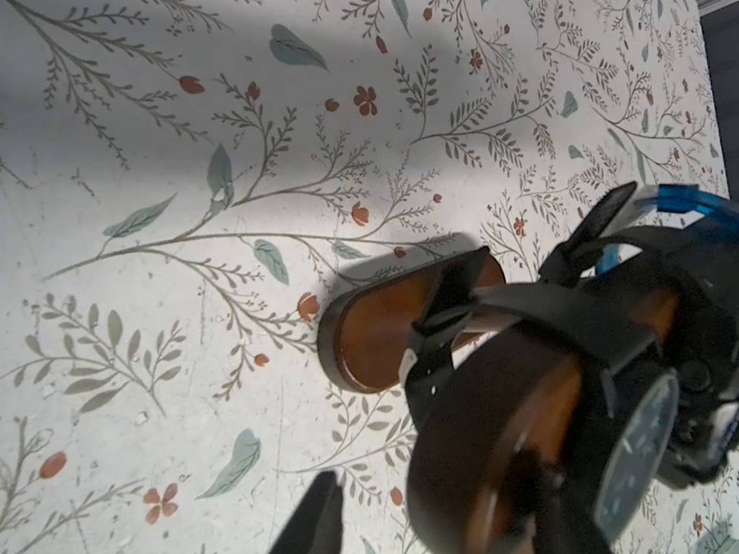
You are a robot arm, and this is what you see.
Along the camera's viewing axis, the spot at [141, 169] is 0.203 metres out.
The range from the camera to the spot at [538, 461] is 0.095 metres.
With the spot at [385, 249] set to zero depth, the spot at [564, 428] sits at -0.174 metres.
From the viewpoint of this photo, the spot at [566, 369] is 0.097 metres away.
